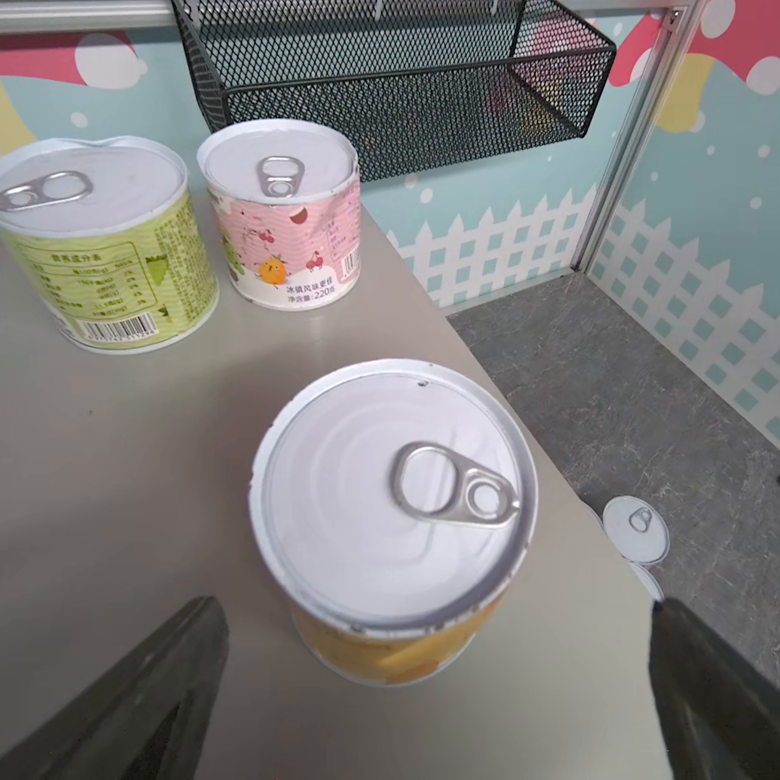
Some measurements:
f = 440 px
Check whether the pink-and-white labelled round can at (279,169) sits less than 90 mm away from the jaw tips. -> no
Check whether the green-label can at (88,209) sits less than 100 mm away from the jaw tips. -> no
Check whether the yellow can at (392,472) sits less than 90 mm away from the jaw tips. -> yes
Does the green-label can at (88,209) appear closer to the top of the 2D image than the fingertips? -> yes
